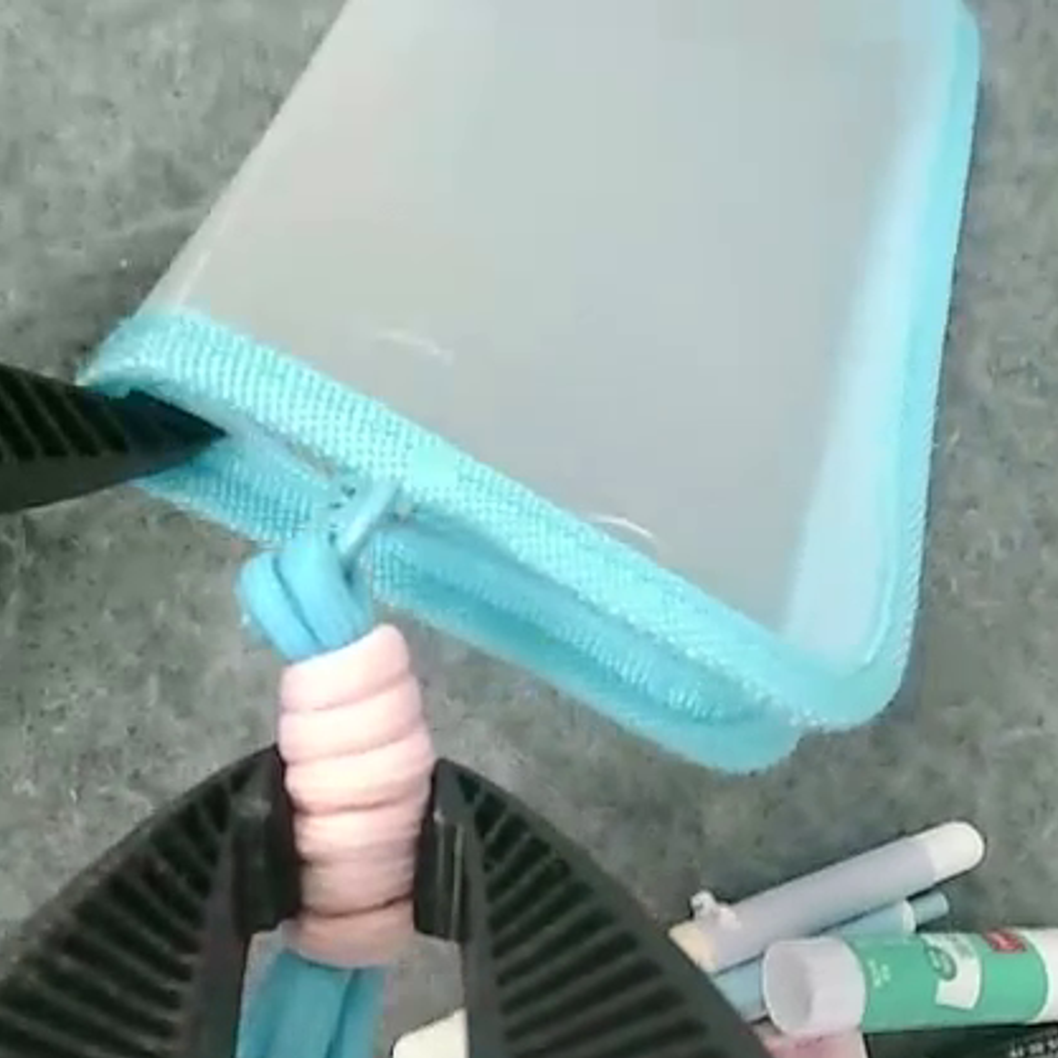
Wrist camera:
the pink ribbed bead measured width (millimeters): 16
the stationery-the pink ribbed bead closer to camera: pink ribbed bead
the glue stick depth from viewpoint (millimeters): 249
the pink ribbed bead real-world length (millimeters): 36
